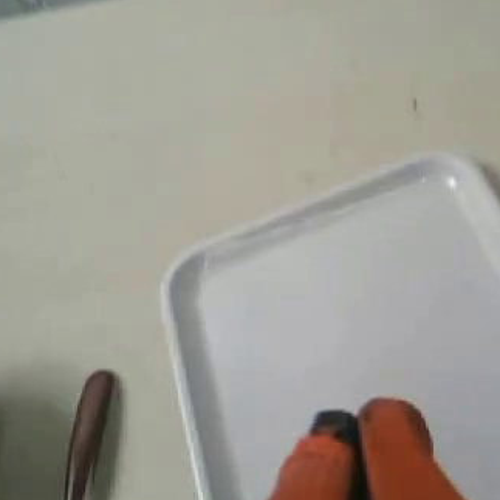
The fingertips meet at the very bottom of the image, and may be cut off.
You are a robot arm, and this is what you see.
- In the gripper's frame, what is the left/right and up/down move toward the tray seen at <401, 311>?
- Right by 28 millimeters, then down by 94 millimeters
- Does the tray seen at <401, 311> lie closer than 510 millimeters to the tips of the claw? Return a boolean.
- True
